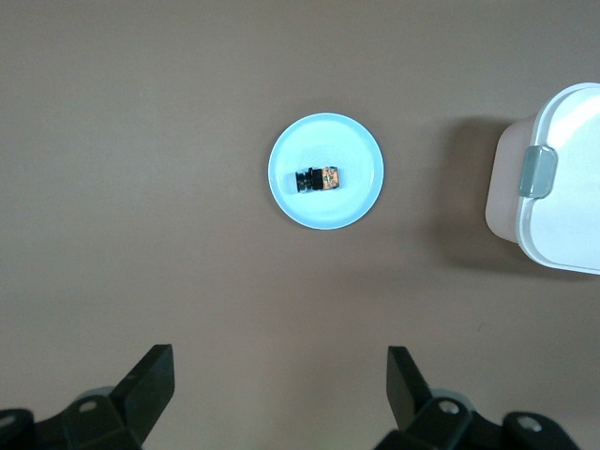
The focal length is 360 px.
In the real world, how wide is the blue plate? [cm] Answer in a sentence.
I'd say 18.6 cm.
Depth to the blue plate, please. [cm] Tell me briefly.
Roughly 59.3 cm.
